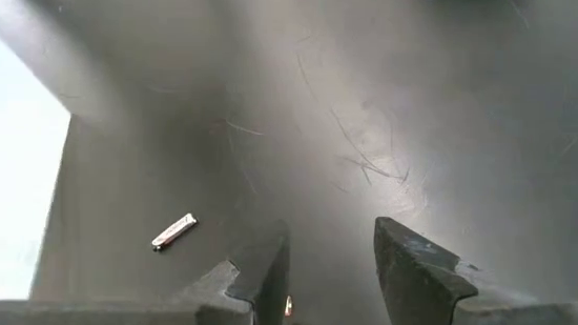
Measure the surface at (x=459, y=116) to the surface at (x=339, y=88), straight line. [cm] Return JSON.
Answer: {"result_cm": 10.6}
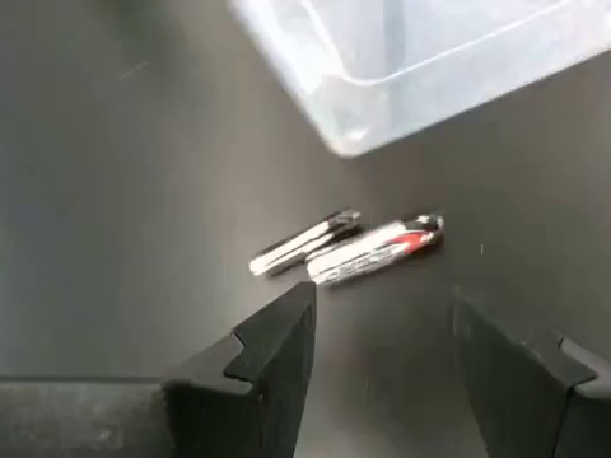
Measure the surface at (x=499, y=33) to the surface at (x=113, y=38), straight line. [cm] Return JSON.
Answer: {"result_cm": 18.8}
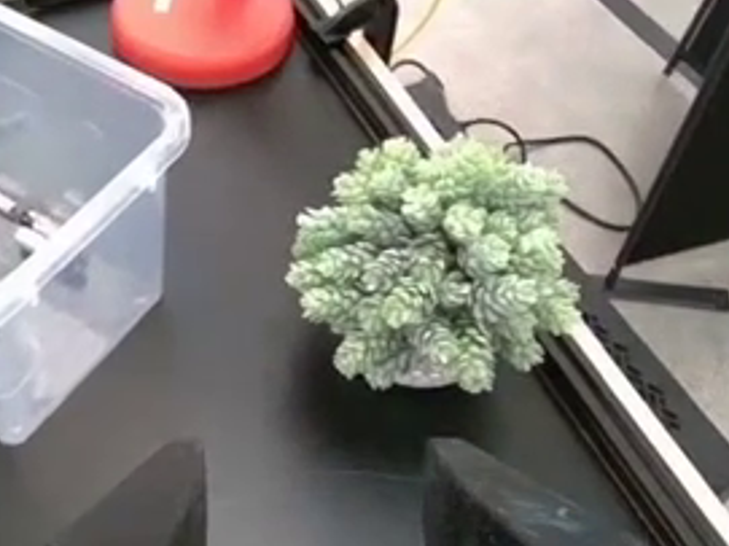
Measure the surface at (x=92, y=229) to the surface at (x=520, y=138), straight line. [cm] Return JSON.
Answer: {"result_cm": 170.6}
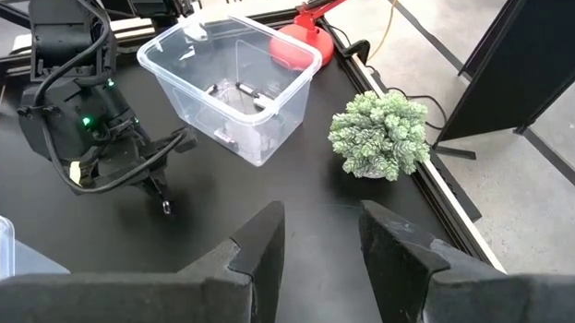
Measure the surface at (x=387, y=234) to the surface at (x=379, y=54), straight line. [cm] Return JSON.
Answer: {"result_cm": 226.8}
